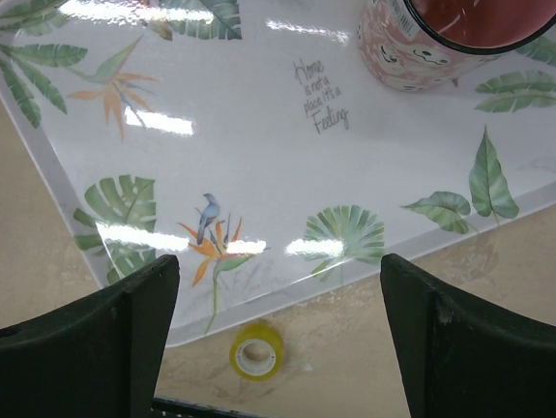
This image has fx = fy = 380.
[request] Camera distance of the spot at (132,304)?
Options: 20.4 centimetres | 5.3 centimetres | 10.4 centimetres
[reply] 10.4 centimetres
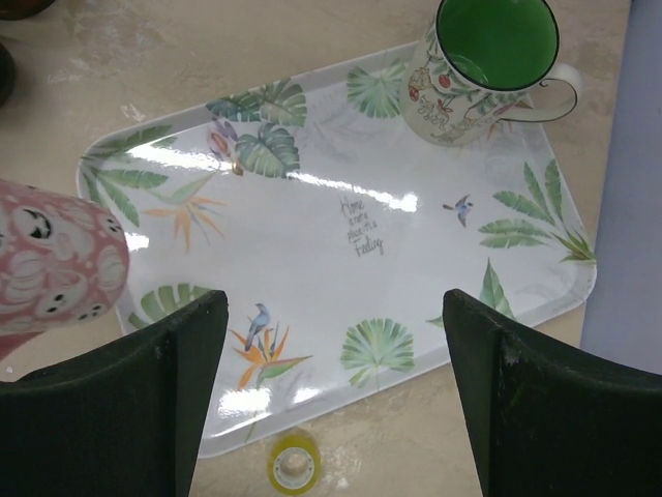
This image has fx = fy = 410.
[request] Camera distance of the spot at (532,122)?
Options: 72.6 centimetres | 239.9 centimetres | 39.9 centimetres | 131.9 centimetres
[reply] 39.9 centimetres
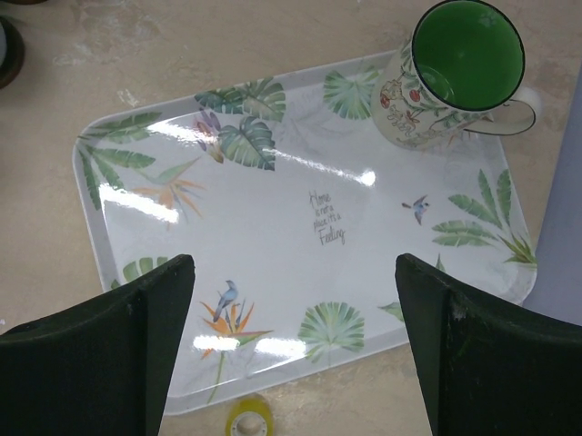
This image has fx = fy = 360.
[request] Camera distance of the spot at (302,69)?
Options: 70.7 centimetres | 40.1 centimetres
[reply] 40.1 centimetres
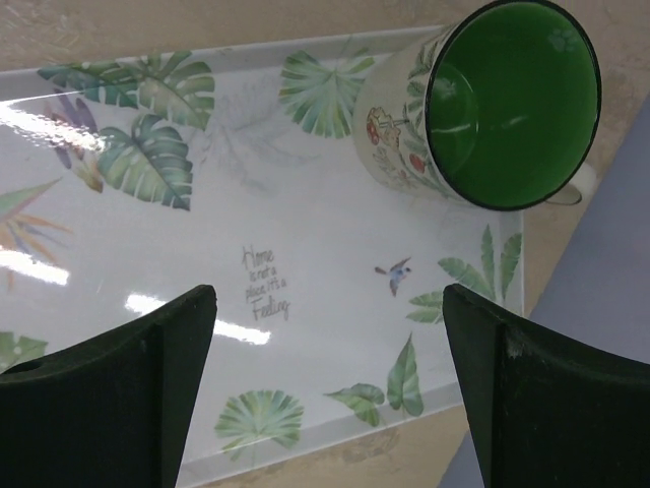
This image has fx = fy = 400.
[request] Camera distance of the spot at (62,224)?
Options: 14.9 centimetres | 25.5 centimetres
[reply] 25.5 centimetres
